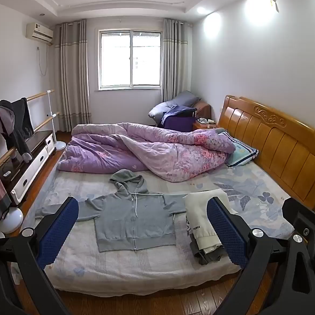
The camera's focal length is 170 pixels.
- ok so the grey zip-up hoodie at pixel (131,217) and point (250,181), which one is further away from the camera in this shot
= point (250,181)
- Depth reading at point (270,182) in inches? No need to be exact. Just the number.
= 50
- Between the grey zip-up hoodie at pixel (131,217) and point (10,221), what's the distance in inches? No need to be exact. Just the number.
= 53
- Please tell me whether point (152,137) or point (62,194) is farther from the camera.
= point (152,137)
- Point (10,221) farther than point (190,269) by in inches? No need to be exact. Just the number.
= 15
